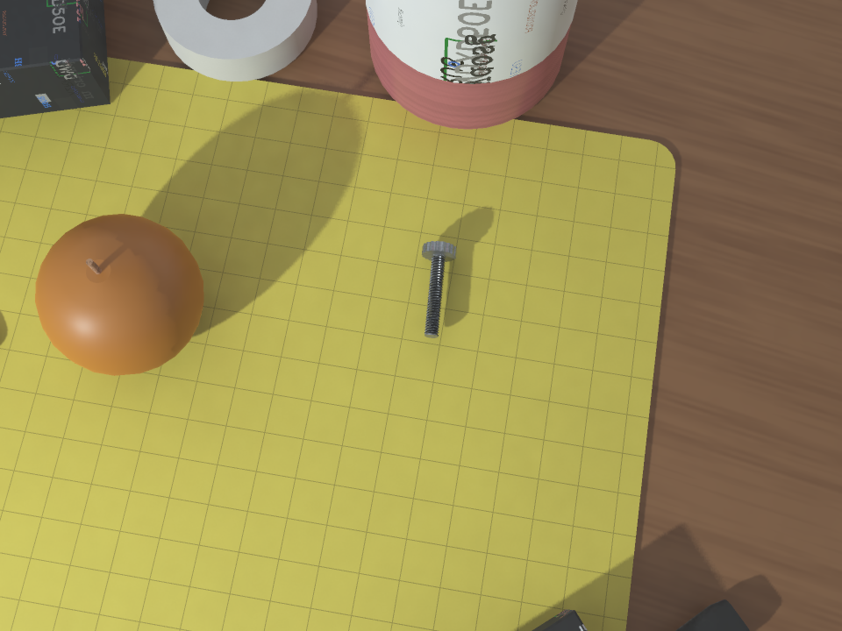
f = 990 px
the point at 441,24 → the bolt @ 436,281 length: 10.3 centimeters
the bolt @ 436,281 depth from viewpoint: 40.9 centimeters
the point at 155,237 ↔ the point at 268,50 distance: 10.7 centimeters
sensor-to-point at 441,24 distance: 36.3 centimeters
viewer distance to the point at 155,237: 37.3 centimeters
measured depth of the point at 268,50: 42.9 centimeters
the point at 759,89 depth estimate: 44.6 centimeters
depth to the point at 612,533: 39.0 centimeters
